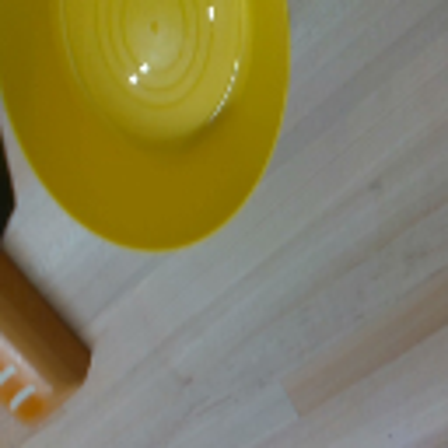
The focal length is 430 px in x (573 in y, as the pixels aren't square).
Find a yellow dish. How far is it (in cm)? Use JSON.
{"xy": [152, 124], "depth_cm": 22.1}
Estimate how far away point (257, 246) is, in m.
0.255
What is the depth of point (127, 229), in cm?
20.4
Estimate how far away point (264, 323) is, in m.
0.278
